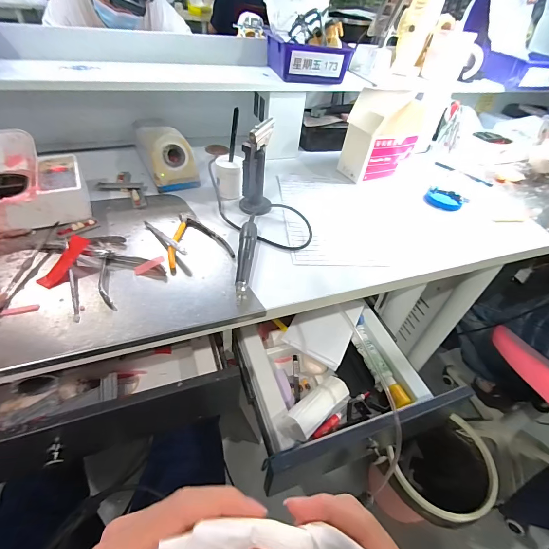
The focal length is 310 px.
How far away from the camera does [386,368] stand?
1.804ft

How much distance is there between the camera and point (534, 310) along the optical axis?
0.83m

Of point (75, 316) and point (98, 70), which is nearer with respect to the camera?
point (75, 316)

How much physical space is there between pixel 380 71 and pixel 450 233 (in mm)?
483

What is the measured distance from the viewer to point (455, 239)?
1.971 ft

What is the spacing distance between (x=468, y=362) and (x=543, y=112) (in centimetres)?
94.6

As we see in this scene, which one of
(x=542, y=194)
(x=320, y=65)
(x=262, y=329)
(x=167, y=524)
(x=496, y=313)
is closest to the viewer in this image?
(x=167, y=524)

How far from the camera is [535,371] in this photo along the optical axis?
770mm

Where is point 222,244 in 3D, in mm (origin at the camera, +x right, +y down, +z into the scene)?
(-84, -49, 511)

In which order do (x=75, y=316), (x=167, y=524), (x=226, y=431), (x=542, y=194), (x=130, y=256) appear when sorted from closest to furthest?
1. (x=167, y=524)
2. (x=75, y=316)
3. (x=130, y=256)
4. (x=542, y=194)
5. (x=226, y=431)

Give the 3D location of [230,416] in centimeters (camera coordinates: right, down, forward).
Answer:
(-15.3, 49.4, 109.4)

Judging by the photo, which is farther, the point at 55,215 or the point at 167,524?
the point at 55,215

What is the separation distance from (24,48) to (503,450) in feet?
5.76

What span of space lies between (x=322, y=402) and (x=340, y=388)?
46 millimetres

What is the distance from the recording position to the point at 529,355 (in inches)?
31.05

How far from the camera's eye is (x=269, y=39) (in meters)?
0.71

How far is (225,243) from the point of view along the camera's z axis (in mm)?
510

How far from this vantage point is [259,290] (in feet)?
1.48

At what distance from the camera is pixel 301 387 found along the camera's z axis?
52.8 centimetres

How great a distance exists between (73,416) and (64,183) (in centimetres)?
34.6

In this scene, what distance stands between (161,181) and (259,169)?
0.641 ft

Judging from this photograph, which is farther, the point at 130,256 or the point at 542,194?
the point at 542,194

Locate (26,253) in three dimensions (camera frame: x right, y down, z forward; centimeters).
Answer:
(-35.0, -3.0, 44.4)
